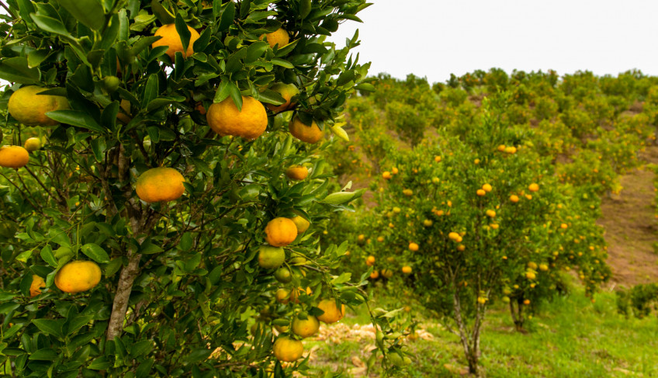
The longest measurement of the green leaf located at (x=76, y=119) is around 73 millimeters.
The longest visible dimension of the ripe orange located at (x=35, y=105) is 74 millimeters.
